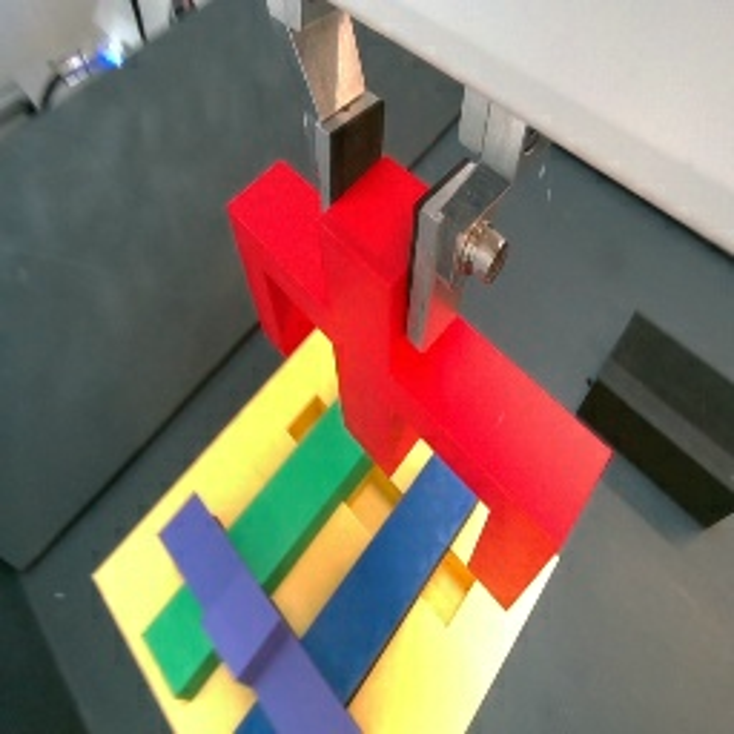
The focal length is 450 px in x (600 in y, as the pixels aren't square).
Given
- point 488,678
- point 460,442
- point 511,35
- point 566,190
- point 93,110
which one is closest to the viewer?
point 511,35

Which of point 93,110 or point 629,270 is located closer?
point 93,110

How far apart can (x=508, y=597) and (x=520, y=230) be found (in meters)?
0.387

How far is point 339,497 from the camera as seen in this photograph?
318 millimetres

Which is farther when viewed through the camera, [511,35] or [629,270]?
[629,270]

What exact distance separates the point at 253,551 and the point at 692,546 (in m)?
0.345

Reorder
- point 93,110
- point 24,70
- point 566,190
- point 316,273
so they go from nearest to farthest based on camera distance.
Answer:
point 316,273
point 93,110
point 566,190
point 24,70

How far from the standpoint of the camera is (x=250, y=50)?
426 millimetres

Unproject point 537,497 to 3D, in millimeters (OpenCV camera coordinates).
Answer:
(55, 29, 137)

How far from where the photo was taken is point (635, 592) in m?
0.346

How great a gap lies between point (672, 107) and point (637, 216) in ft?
1.765

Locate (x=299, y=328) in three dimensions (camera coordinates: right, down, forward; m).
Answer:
(-0.032, -0.017, 0.244)

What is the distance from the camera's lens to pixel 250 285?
229 mm

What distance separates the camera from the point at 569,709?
1.040 ft

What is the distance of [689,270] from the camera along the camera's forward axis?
0.468 meters

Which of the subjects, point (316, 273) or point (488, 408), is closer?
point (488, 408)

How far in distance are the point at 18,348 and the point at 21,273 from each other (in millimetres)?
44

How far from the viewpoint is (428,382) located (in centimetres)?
15.5

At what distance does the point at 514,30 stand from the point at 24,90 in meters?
0.788

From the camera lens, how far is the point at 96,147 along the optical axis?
1.203ft

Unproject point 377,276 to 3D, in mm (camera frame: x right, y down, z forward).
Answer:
(6, -21, 133)

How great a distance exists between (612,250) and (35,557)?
1.945 feet

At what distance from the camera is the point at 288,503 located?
0.983ft
